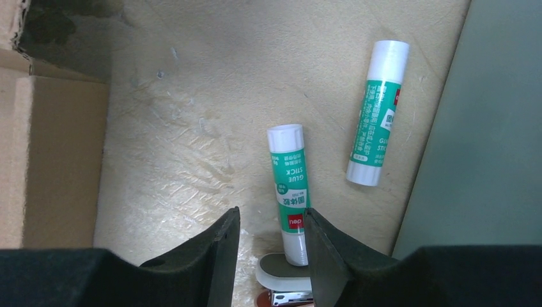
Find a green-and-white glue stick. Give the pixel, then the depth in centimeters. 291,185, 15.2 cm
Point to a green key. No green key in this image
